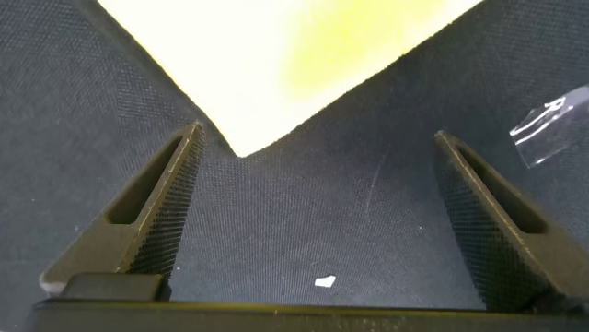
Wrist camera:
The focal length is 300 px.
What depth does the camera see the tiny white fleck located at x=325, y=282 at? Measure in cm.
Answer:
21.3cm.
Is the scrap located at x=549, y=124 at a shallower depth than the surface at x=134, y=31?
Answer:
No.
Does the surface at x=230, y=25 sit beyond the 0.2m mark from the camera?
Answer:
No.
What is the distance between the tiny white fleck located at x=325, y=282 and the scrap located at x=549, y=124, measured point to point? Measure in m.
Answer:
0.162m.
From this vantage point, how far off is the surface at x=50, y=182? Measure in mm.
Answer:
170mm.
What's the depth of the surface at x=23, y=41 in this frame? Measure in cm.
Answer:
12.9cm.
